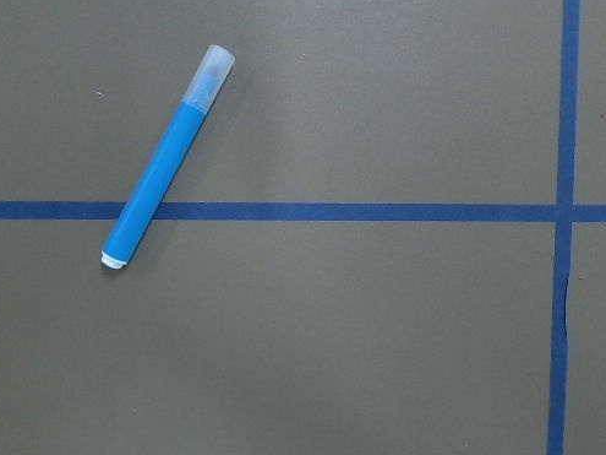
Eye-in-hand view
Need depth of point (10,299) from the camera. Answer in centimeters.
approx. 31 centimeters
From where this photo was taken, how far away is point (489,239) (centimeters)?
approx. 33 centimeters
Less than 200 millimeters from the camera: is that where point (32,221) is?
no
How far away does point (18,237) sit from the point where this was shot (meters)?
approx. 0.31 meters
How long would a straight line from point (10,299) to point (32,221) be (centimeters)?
approx. 5 centimeters
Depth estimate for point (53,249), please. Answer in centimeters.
approx. 31 centimeters
